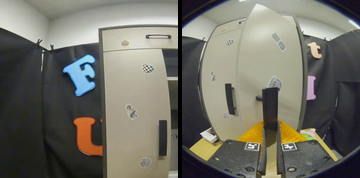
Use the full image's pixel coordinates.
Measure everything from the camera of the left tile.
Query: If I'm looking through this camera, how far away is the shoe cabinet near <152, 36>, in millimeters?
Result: 644 millimeters
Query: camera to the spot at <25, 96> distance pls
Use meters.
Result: 1.058 meters
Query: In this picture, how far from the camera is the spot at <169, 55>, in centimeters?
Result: 66.4 centimeters
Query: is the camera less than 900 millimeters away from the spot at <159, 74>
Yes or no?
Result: yes
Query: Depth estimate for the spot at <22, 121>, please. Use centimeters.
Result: 98.4 centimeters
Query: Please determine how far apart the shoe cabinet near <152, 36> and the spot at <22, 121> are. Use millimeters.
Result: 989 millimeters
